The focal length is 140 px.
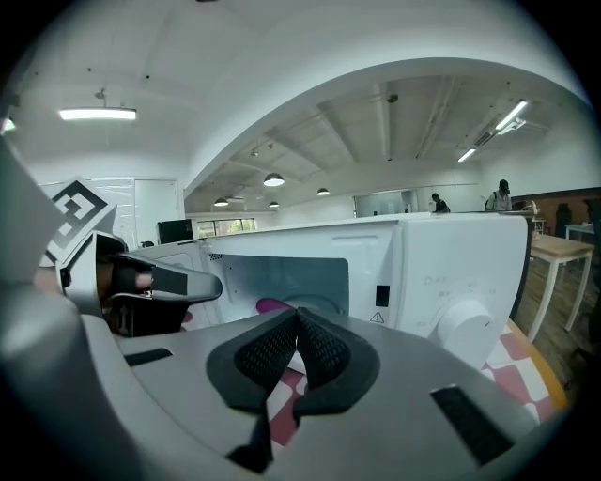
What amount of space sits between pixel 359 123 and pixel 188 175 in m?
4.226

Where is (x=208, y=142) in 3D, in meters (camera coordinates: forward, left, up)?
(1.841, 1.516, 1.561)

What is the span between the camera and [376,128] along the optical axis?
2.996m

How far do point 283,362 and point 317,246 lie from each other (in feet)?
0.342

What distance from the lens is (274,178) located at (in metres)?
3.210

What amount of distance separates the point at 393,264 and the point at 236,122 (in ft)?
7.037

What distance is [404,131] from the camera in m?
2.818

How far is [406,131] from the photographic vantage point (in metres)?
2.809

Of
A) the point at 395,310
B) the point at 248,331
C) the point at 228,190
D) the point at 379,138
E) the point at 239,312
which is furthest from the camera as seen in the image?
the point at 228,190

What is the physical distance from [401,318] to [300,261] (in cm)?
38.4

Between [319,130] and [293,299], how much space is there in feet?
13.369

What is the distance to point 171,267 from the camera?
95 millimetres

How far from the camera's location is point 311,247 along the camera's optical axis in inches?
5.67

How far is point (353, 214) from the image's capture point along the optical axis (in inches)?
204.24

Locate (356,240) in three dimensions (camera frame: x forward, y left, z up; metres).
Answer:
(0.121, -0.050, -0.004)

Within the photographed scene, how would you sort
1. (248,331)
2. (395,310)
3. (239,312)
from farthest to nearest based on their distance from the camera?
1. (239,312)
2. (395,310)
3. (248,331)

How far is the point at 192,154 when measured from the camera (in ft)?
7.426

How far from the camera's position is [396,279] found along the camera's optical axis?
97mm

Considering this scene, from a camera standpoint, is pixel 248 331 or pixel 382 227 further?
pixel 382 227

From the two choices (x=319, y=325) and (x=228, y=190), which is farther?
(x=228, y=190)

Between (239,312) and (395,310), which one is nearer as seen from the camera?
(395,310)

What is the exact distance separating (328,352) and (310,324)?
22mm

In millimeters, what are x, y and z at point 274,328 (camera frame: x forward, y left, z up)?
(80, 16, -58)
